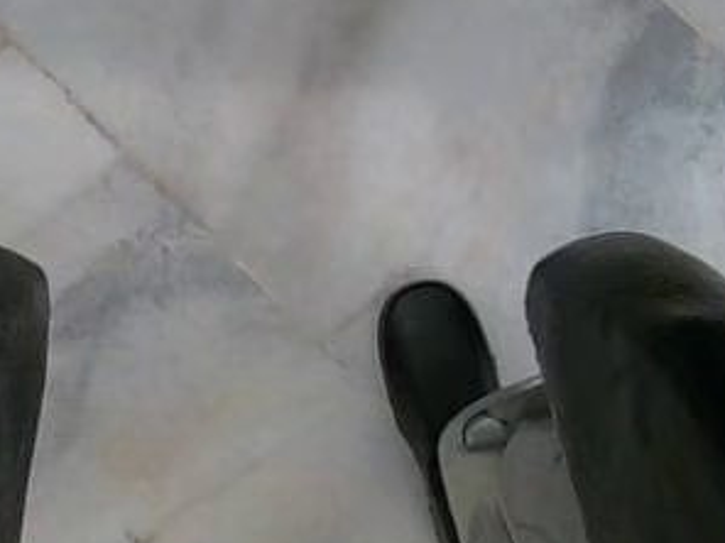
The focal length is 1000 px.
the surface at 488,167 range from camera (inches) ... 26.1
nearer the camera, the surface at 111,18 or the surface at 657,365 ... surface at 657,365
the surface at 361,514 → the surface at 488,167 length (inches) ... 9.5
